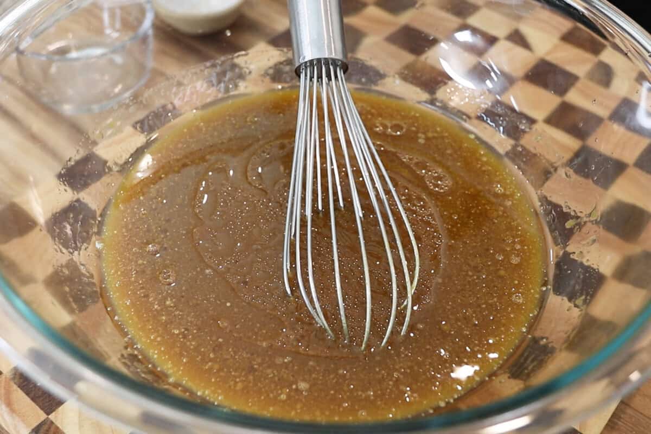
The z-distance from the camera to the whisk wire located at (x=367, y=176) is 16.0 in.
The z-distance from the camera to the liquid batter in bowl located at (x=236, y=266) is 15.9 in.
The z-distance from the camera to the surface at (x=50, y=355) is 12.9 in.
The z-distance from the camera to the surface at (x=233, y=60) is 19.2 in.
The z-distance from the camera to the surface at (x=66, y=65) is 20.7 in.
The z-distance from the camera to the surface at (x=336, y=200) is 17.0 in.
